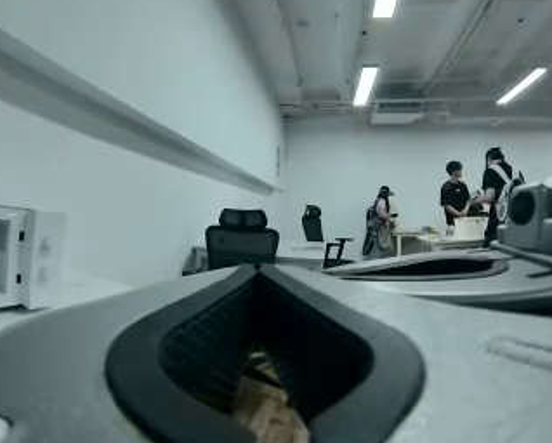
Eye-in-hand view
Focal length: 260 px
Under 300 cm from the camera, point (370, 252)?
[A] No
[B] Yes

[A] No

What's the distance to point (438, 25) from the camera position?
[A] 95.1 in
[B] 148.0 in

[A] 95.1 in

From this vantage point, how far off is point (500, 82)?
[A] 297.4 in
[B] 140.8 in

[B] 140.8 in

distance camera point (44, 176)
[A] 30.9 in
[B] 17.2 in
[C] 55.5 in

[A] 30.9 in

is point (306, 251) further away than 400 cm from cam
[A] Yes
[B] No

[B] No

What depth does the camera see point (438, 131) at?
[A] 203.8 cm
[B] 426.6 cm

[B] 426.6 cm

